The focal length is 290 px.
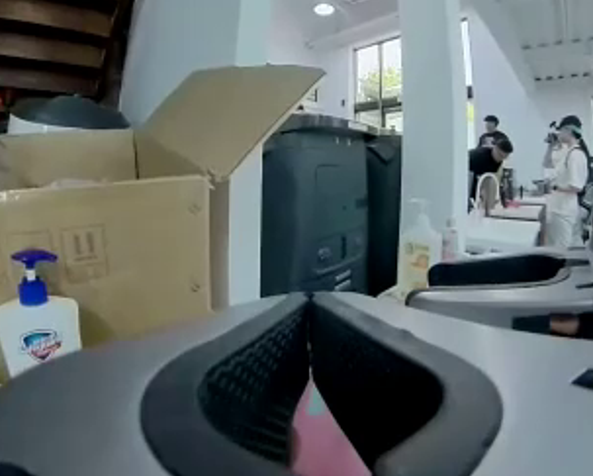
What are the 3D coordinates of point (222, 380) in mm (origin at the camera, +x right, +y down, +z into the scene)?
(-19, 37, 76)

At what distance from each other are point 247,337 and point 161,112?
792 mm

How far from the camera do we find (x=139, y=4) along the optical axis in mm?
1464

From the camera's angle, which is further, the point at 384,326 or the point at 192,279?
the point at 192,279

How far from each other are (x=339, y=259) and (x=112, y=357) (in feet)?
3.43

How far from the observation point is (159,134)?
0.62m

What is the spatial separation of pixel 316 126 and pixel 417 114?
504 millimetres

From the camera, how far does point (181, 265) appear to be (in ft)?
1.31

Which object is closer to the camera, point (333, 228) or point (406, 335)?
point (406, 335)

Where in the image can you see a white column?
[429,85]

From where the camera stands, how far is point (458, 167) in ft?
3.49

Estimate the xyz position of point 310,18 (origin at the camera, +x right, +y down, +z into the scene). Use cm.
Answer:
(21.5, -352.1, 389.4)

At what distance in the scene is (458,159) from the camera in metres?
1.06

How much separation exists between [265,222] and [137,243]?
2.128ft

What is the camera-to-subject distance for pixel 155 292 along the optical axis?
39.0 cm

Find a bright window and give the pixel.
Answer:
[378,85]

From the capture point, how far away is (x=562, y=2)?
5.622ft

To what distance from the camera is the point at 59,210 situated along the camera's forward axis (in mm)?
278

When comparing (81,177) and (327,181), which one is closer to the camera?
(81,177)
